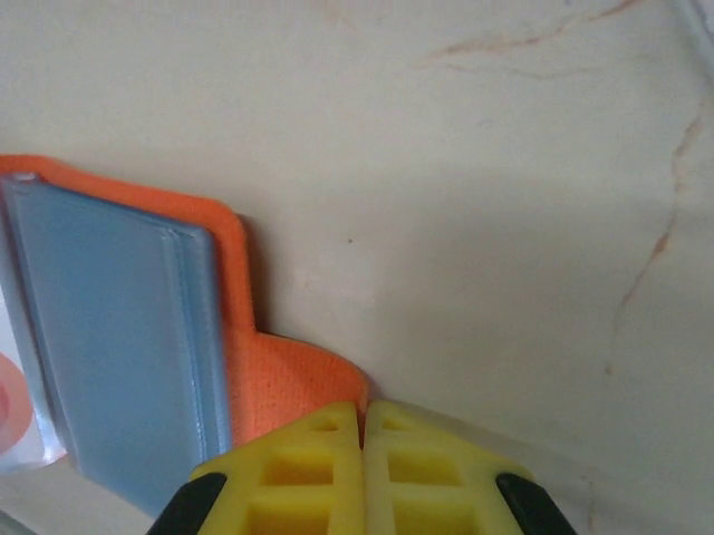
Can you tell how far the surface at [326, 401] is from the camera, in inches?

The camera is 3.8 inches from the surface at [326, 401].

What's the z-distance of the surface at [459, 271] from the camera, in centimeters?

Around 8.0 centimeters.

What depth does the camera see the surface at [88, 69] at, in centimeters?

I'd estimate 9.8 centimeters.

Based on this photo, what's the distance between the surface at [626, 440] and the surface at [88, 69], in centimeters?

approx 13.4 centimeters

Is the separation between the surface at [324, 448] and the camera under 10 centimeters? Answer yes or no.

Yes

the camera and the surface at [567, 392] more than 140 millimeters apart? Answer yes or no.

No

